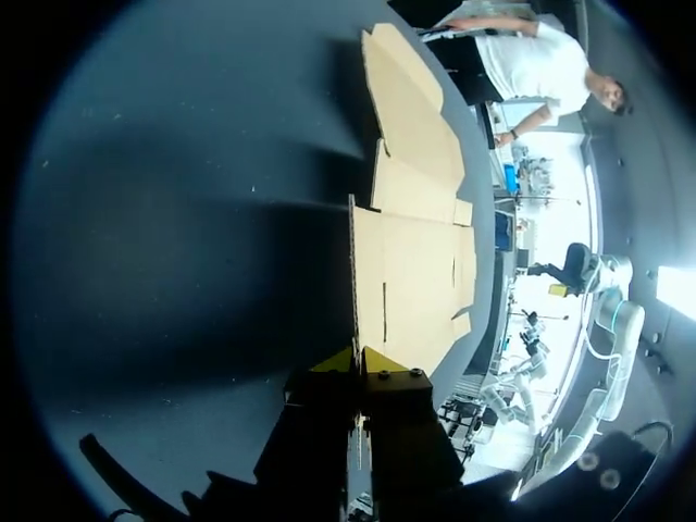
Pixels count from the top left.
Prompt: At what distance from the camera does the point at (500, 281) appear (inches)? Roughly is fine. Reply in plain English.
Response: The depth of the point at (500, 281) is 41 in.

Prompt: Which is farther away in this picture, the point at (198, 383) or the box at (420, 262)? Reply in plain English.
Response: In this photo, of the point at (198, 383) and the box at (420, 262), the more distant one is the box at (420, 262).

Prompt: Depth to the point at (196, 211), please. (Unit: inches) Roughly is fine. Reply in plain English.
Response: The distance between the lens and the point at (196, 211) is 3 in.

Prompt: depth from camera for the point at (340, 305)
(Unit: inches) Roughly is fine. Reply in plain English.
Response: Measured from the camera, the point at (340, 305) is 6 in away.

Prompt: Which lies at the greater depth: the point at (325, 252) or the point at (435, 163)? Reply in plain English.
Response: Looking at the point at (325, 252) and the point at (435, 163), the one further back is the point at (435, 163).

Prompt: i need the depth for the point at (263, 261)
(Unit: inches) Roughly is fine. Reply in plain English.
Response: The z-distance from the camera to the point at (263, 261) is 4 in.

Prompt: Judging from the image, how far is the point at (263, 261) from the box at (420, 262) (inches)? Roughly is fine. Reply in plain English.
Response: The distance separating the point at (263, 261) and the box at (420, 262) is roughly 6 in.

